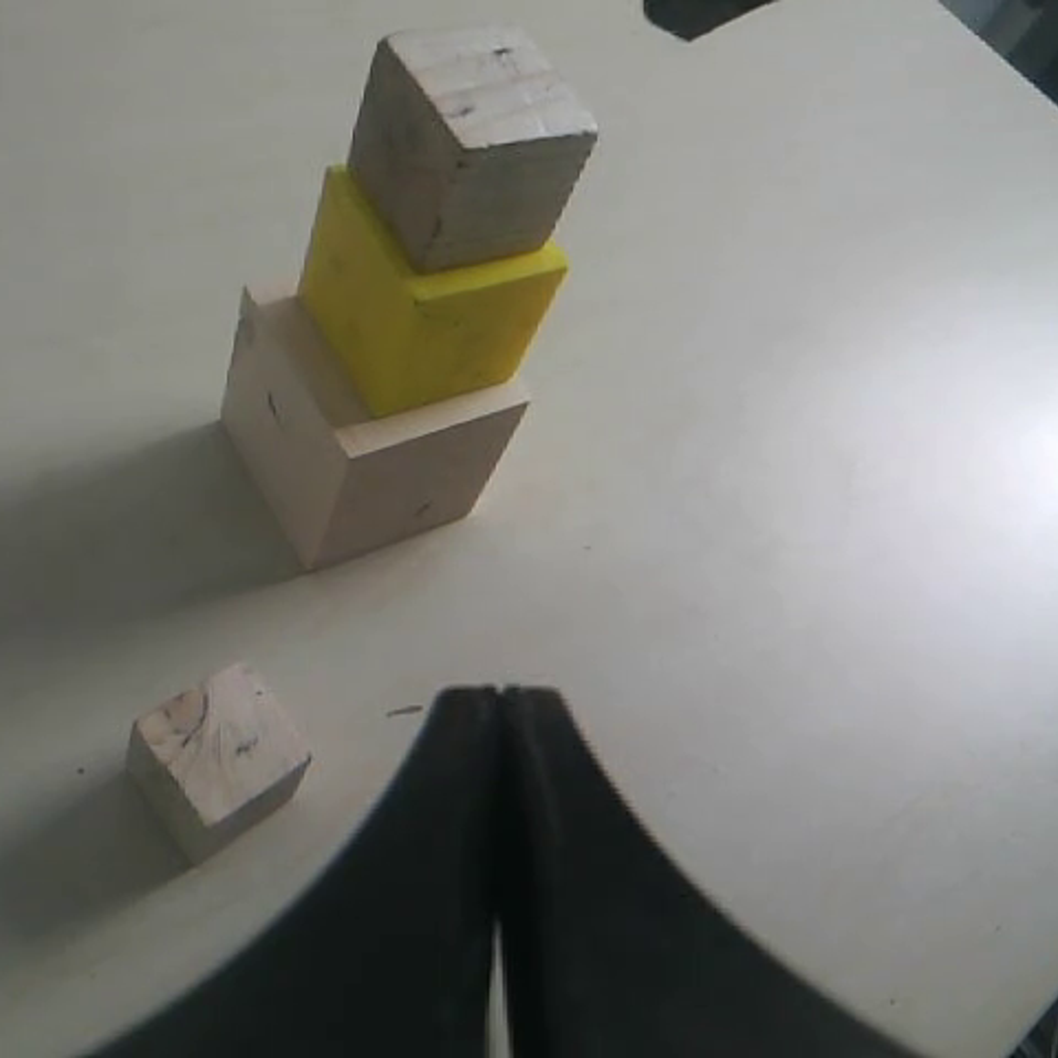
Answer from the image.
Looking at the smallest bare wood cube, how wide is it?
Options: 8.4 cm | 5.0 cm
5.0 cm

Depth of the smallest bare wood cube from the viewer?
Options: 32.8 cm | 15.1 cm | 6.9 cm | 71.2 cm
32.8 cm

